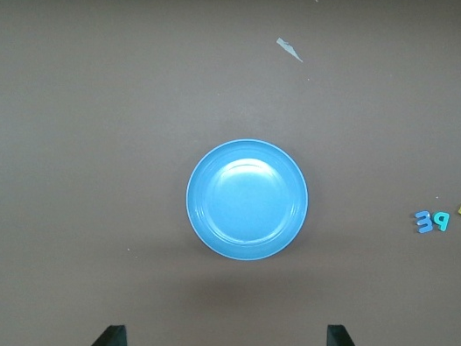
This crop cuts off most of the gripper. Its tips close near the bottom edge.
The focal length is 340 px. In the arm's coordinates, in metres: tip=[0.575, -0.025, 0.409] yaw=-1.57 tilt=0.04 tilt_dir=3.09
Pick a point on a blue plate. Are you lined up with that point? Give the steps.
Blue plate: pixel (247, 200)
Spot straight below the gripper: (243, 211)
Gap right in the picture ≈ 0.007 m
Gap up in the picture ≈ 0.019 m
Picture right, in the arm's axes = (cos(yaw), sin(yaw)) = (cos(-1.57), sin(-1.57)) = (0.001, -1.000)
Picture up, in the arm's axes = (-sin(yaw), cos(yaw)) = (1.000, 0.001)
Move = gap right × picture right + gap up × picture up = 0.007 × (0.001, -1.000) + 0.019 × (1.000, 0.001) = (0.019, -0.007) m
Goal = tip + move = (0.575, -0.025) + (0.019, -0.007) = (0.594, -0.032) m
Length of the move = √(0.019² + (-0.007)²) = 0.02025 m
Lined up (within 0.02 m)? 0.02025 ≥ 0.02, so no
